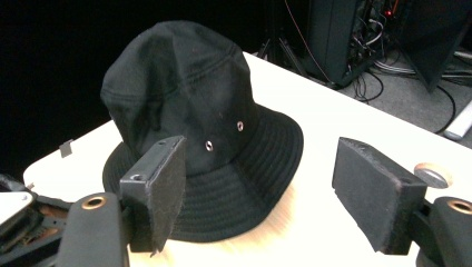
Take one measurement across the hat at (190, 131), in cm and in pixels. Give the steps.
Physical size ≈ 21.6 cm
Opposite edges: (108, 70), (279, 198)
Apparent size = √((279 − 108)² + (198 − 70)²) = 214 px
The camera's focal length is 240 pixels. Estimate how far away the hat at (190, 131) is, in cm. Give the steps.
Depth = focal length × physical size ÷ apparent size = 240 × 21.6 ÷ 214 = 24.2 cm
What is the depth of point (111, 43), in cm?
104.5
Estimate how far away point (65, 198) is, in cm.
43.3
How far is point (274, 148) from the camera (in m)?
0.276
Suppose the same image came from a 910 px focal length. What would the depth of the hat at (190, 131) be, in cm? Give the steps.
Depth = focal length × physical size ÷ apparent size = 910 × 21.6 ÷ 214 = 91.9 cm
